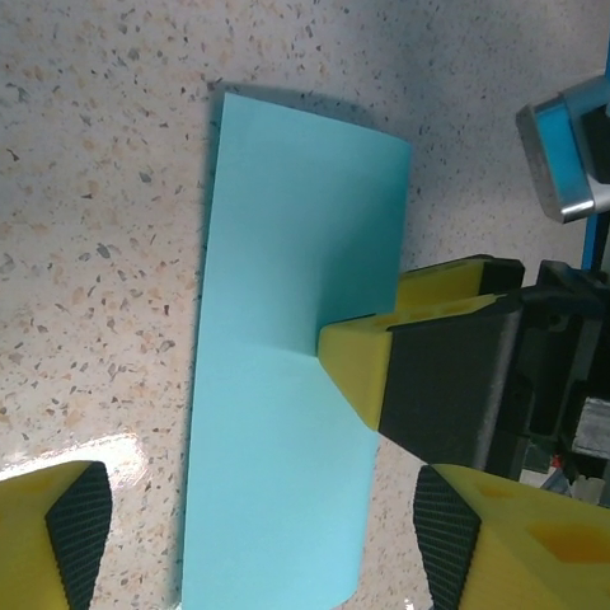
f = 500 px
Find the left/right offset of the paper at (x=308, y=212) relative to the tips of the gripper.
0.7 in right.
Vertical offset of the paper w.r.t. gripper axis, end-effector frame.
0.7 in up.
I need the approach-axis distance from the fingertips to the paper.
A) 6.6 in
B) 4.7 in
B
